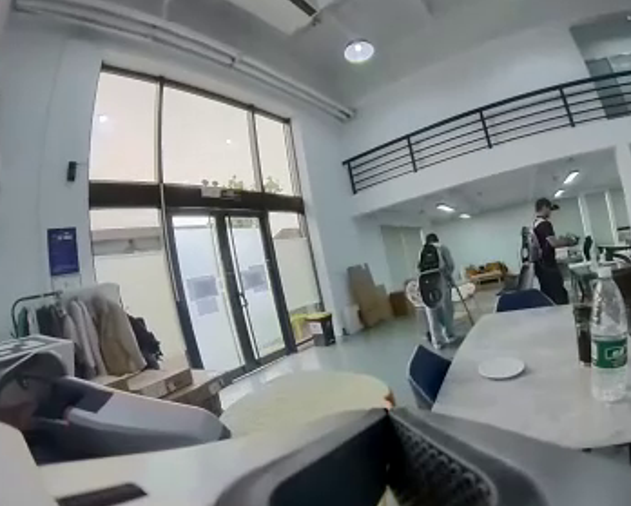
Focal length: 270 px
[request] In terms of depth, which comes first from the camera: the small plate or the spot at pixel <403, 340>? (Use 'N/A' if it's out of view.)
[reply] The small plate.
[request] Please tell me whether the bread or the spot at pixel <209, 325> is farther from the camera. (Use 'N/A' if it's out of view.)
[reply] N/A
